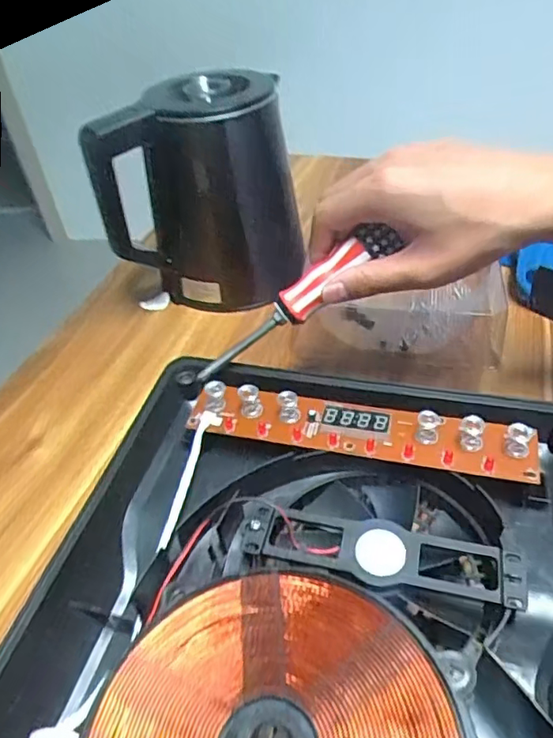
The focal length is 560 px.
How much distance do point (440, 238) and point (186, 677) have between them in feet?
0.843

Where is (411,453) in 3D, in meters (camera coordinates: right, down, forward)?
(0.078, 0.049, 0.326)

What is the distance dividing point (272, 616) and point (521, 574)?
0.409ft

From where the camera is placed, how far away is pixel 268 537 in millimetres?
302

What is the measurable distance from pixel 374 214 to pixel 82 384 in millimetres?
285

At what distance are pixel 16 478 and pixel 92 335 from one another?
162mm

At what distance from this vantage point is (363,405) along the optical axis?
0.362 meters

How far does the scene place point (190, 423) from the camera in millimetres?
363

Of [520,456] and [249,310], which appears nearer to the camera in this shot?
[520,456]

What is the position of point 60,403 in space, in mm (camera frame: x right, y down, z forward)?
(-176, 28, 459)

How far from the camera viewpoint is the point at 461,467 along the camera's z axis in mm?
318

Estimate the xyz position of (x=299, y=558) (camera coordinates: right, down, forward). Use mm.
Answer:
(12, 98, 292)

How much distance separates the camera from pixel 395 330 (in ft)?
1.597

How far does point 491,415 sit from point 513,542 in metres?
0.080

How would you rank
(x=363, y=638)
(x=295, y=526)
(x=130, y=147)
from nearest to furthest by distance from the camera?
1. (x=363, y=638)
2. (x=295, y=526)
3. (x=130, y=147)

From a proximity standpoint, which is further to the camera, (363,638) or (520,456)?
(520,456)

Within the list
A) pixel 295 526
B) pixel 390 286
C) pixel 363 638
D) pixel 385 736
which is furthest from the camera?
pixel 390 286

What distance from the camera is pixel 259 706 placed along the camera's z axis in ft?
0.781

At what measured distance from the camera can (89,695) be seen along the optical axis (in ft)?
0.918

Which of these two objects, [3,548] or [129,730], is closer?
[129,730]

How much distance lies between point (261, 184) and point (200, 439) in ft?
0.951

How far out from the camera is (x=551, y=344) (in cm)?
44.8

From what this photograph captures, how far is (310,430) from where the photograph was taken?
1.147 ft
